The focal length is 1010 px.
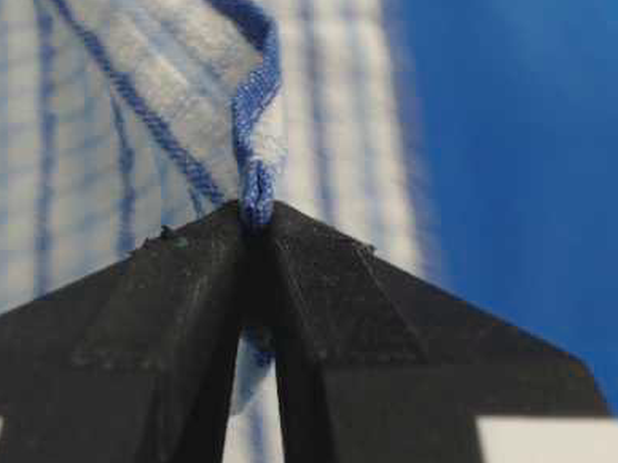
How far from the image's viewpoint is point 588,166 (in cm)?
30.2

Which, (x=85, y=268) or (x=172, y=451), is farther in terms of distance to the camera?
(x=85, y=268)

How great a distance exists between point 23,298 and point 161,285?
0.497 ft

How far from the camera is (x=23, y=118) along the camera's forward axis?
0.911 feet

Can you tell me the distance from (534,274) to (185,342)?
0.197m

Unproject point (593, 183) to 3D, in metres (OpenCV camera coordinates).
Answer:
(0.082, -0.014, 0.300)

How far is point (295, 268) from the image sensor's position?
12.5 cm

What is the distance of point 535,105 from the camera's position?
0.310 m

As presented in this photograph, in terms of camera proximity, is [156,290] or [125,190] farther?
[125,190]

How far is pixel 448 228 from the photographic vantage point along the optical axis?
0.287 m

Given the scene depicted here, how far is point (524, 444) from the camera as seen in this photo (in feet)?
0.265

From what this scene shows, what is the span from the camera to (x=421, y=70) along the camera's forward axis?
12.19 inches

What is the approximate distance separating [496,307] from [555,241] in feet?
0.092

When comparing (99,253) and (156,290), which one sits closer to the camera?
(156,290)

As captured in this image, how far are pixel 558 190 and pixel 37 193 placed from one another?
5.81 inches

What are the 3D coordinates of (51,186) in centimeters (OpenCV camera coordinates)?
(-6.9, -1.2, 26.9)

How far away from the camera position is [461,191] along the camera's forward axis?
0.961 ft

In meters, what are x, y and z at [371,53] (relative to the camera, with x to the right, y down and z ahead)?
(0.019, -0.054, 0.307)

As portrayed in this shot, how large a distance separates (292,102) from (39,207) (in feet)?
0.260

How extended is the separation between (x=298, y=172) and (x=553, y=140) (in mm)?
78

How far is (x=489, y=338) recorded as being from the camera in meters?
0.101
